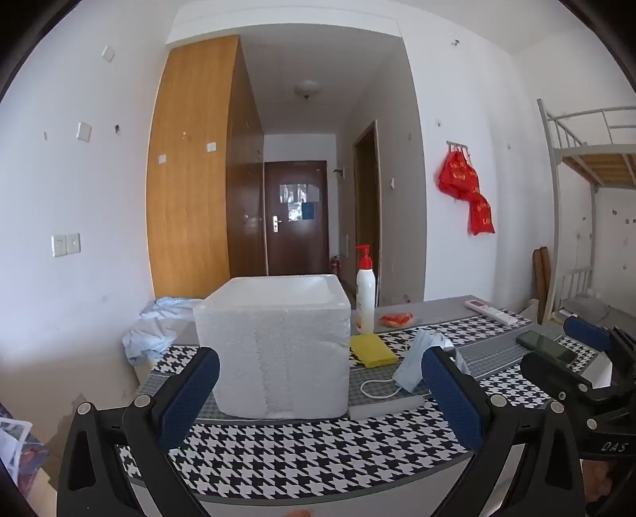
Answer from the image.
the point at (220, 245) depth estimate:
143.2 centimeters.
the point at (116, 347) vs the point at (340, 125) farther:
The point at (340, 125).
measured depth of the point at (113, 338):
90.9 centimeters.
